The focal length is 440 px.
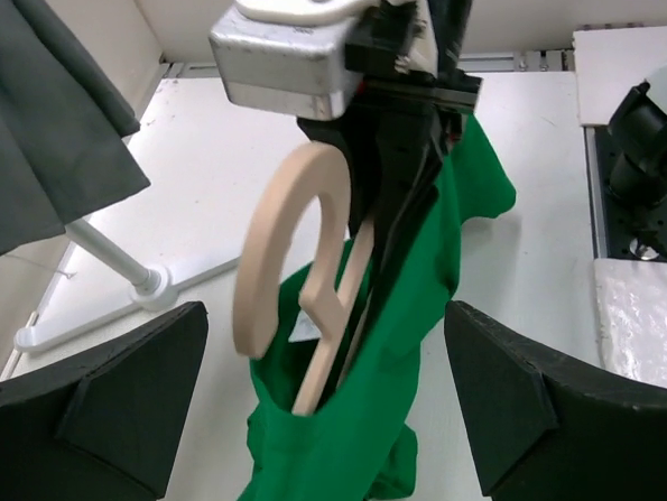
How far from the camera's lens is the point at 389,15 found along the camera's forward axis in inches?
4.89

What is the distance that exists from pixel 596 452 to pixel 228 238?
1.894ft

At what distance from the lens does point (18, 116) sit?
0.870 feet

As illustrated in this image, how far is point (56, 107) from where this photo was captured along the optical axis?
0.903ft

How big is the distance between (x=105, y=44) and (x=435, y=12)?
2.359 feet

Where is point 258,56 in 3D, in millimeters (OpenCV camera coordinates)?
(-21, -55, 127)

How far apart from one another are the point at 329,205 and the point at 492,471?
0.305 ft

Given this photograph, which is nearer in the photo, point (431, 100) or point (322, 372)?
point (431, 100)

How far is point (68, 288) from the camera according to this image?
2.026 feet

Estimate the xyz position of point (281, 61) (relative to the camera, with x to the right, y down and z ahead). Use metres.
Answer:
(-0.015, -0.053, 0.125)

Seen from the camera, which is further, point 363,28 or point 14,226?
point 14,226

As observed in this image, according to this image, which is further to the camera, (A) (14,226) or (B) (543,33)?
(B) (543,33)

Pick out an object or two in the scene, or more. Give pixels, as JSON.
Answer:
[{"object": "shirt", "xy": [359, 436]}]

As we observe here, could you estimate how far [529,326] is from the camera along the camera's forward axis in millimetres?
473

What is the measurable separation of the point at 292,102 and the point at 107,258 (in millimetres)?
419

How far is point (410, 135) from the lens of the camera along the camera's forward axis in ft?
0.58

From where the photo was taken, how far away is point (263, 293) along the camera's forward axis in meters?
0.12

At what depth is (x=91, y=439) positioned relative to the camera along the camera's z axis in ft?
0.27
